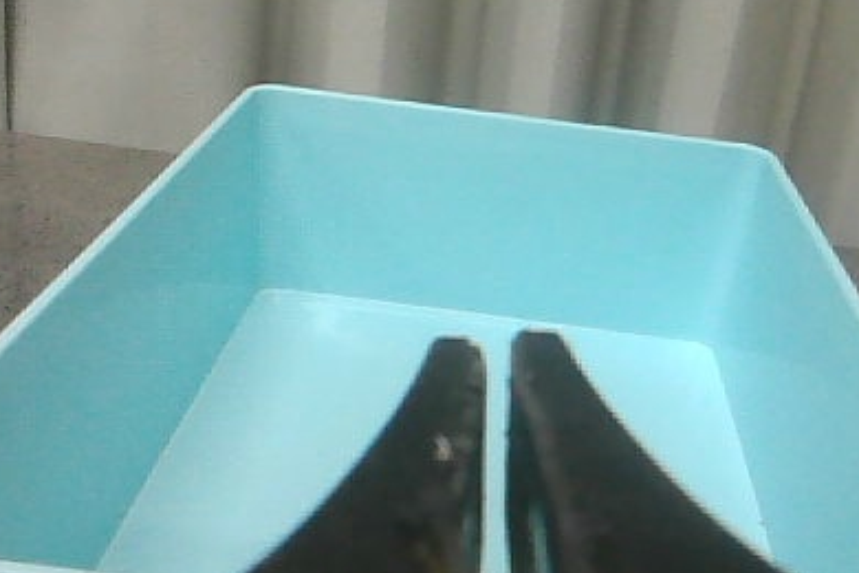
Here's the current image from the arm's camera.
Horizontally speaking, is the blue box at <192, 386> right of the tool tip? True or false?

False

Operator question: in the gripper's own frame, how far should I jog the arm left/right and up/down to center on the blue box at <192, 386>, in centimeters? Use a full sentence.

Aligning the claw with the blue box at <192, 386> in the end effector's frame takes 11.5 centimeters to the left and 16.4 centimeters down.

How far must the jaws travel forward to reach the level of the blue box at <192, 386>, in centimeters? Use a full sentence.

Counting only the direction the gripper points, the blue box at <192, 386> is ahead of the jaw tips by 27.6 centimeters.

